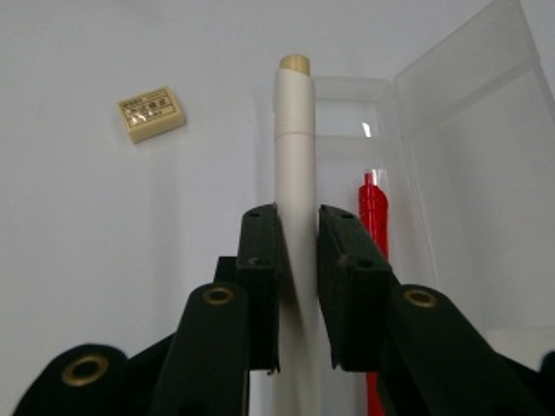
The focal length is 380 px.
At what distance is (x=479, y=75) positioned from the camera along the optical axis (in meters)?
0.181

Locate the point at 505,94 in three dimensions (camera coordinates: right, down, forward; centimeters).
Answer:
(9.9, -4.9, 16.7)

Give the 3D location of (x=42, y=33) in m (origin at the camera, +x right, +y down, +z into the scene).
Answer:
(-0.153, -0.113, 0.235)

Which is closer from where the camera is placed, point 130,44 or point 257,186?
point 257,186

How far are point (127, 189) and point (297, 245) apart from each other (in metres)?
0.146

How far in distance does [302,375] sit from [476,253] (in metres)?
0.118

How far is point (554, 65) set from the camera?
281 millimetres

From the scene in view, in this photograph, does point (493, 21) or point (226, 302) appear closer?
point (226, 302)

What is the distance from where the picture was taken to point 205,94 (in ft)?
0.766

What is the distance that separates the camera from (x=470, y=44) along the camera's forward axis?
0.620 feet

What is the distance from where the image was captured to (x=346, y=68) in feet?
0.839

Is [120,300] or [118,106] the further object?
[118,106]

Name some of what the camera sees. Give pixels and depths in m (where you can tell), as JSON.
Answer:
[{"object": "open clear case", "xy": [491, 156]}, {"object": "red pen", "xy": [372, 215], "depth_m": 0.205}]

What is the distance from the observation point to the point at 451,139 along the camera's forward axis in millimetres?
188

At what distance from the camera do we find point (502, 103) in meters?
0.168

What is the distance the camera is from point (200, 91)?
234 millimetres

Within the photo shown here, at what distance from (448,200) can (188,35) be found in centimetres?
19.2

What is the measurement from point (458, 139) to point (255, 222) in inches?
5.47
